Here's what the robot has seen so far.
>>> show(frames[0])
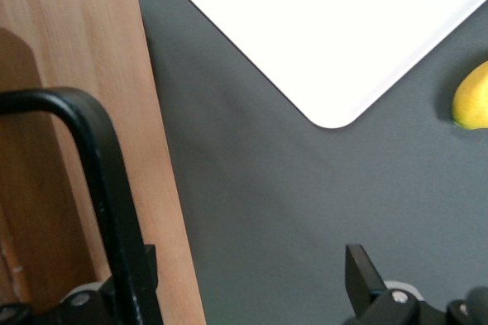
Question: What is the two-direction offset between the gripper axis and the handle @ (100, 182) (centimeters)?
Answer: Correction is 4.3 centimetres left and 4.7 centimetres up.

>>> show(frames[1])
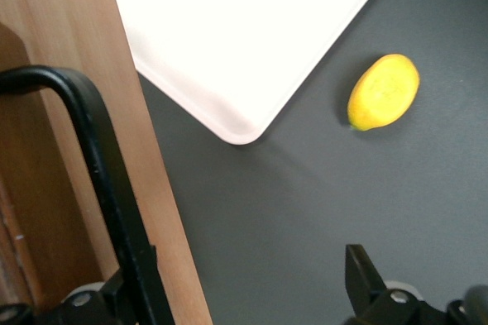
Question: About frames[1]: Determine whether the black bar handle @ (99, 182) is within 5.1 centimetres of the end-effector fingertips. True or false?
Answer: False

